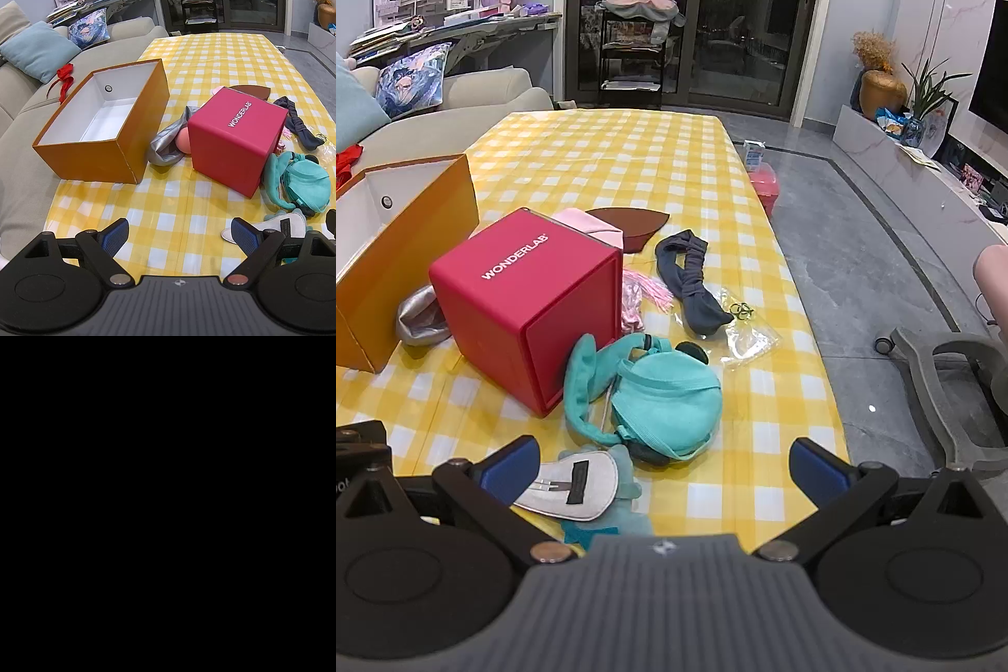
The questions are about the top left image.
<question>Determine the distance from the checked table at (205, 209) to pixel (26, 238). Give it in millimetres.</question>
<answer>381</answer>
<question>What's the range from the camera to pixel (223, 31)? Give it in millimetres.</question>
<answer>2039</answer>
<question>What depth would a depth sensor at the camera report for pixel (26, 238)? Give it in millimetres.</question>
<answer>332</answer>
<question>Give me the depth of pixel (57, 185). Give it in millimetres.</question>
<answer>406</answer>
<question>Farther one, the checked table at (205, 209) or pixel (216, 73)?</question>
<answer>pixel (216, 73)</answer>
